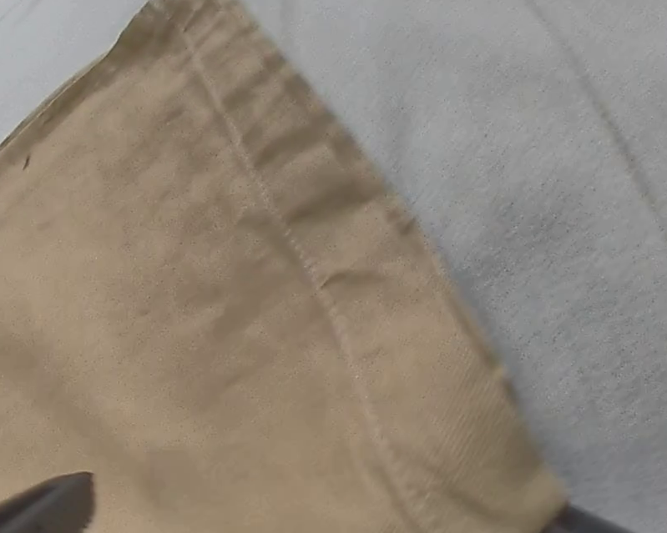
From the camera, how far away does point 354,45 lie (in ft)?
0.44

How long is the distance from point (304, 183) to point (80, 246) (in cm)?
10.4

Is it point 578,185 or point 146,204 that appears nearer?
point 578,185

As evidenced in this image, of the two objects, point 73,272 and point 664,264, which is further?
point 73,272

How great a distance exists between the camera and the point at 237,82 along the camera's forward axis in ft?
0.48

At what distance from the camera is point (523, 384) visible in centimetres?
8.7

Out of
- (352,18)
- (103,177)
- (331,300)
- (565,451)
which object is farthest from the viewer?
(103,177)

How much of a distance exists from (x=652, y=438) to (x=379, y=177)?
0.09 metres

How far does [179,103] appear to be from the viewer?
160 millimetres

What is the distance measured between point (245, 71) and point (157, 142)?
0.04 m

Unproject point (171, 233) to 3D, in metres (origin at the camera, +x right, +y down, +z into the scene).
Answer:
(-0.055, -0.011, 0.142)

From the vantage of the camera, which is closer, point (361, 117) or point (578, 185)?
point (578, 185)

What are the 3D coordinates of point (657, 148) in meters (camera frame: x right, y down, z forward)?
(0.077, -0.027, 0.089)

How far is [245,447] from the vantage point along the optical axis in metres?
0.10

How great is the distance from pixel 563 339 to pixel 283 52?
12.9 cm

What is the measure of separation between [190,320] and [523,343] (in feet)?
0.30

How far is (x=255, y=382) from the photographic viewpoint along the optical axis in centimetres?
11.0

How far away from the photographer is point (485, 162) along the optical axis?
0.343 ft

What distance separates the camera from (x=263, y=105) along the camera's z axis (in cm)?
13.8

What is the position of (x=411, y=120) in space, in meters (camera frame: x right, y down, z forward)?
(0.022, -0.040, 0.117)

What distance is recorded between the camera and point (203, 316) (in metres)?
0.12

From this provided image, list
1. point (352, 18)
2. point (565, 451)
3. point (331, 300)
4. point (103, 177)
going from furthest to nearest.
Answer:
point (103, 177) → point (352, 18) → point (331, 300) → point (565, 451)
